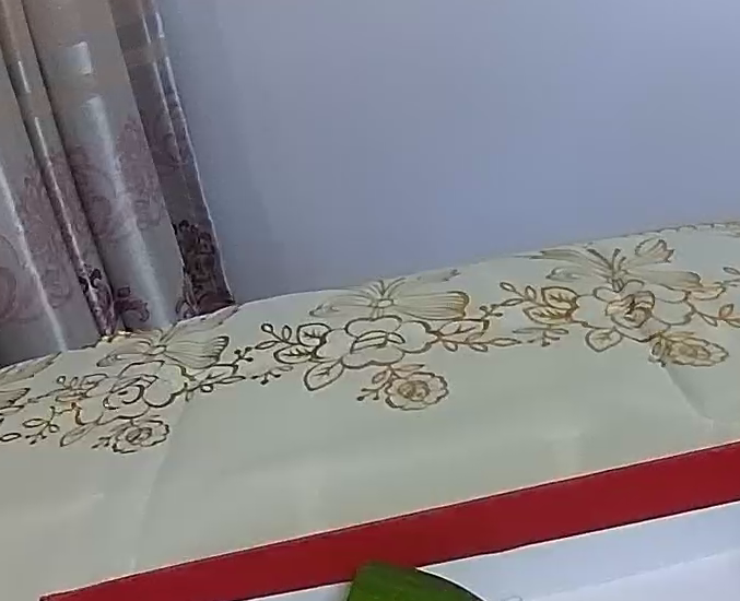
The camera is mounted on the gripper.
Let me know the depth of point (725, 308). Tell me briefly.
Estimated at 14.1in.
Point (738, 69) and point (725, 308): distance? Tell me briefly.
25.0in or so.
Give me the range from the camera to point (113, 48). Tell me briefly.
Point (113, 48) sits about 37.2in away.
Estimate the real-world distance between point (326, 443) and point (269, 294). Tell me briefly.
Straight line: 36.4in.
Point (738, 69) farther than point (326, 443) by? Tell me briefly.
Around 21.8in, I think.
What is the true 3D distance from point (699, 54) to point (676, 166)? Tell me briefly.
About 5.8in, straight-line.
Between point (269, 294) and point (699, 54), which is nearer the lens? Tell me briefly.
point (699, 54)
